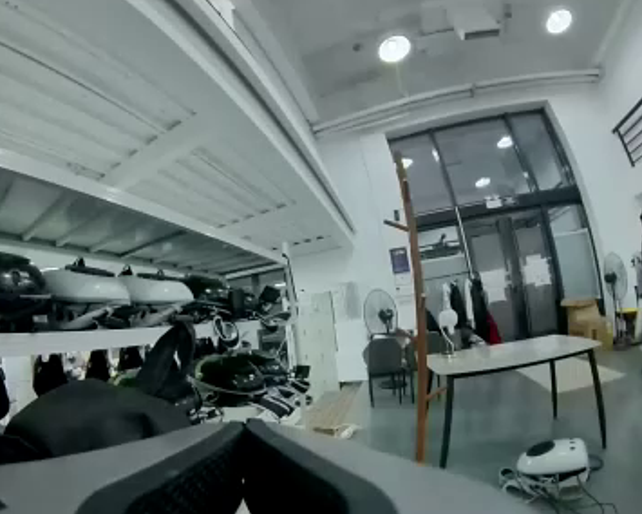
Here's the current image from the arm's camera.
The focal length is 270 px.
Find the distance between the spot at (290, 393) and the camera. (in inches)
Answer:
58.1
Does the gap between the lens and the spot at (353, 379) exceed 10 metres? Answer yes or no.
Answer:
no
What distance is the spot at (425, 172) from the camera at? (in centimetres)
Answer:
563.8
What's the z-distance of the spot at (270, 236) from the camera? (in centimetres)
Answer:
478.7
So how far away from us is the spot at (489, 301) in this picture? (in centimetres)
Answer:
488.5
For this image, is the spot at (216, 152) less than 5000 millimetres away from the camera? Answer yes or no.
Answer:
yes
